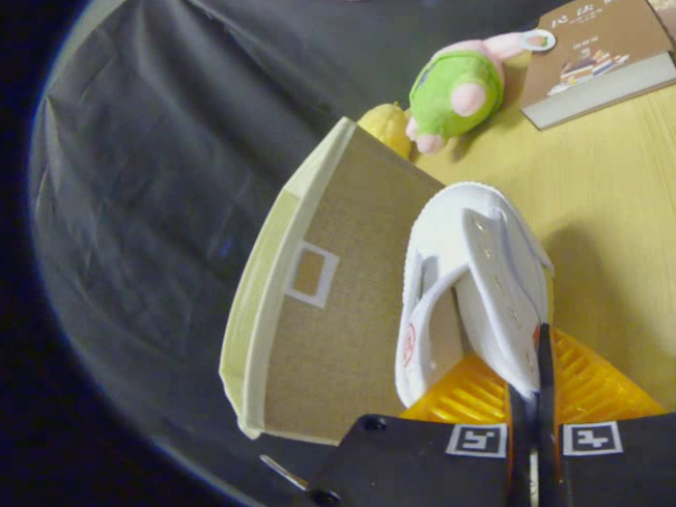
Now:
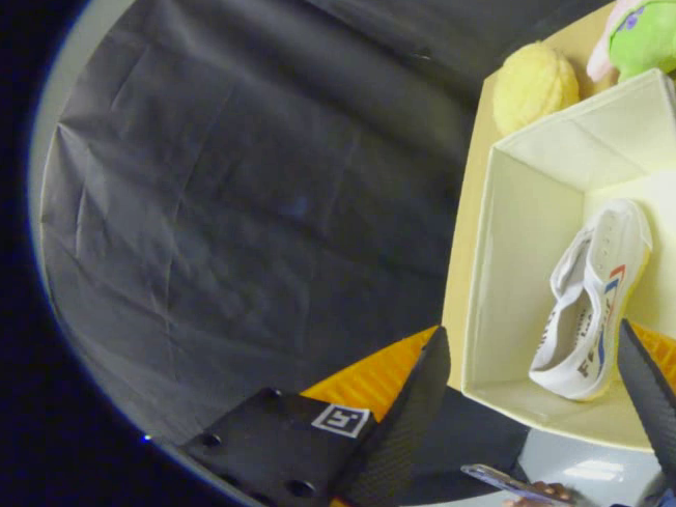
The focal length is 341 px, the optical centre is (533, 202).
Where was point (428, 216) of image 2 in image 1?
hidden
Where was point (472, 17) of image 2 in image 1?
[363, 75]
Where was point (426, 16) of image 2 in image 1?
[326, 70]
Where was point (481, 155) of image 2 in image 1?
hidden
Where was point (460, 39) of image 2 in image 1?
[353, 96]
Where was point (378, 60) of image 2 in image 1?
[281, 108]
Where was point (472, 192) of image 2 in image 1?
hidden
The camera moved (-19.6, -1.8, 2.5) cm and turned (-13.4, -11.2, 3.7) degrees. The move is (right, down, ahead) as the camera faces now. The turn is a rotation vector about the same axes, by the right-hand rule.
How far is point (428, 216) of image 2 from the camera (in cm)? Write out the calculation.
Same point in image 1: hidden, so can't triangulate
Depth by eye: about 87.2 cm
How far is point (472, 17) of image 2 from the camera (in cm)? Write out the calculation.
Same point in image 1: (363, 75)
Lens distortion: too large to triangulate
Depth by eye: about 76.3 cm
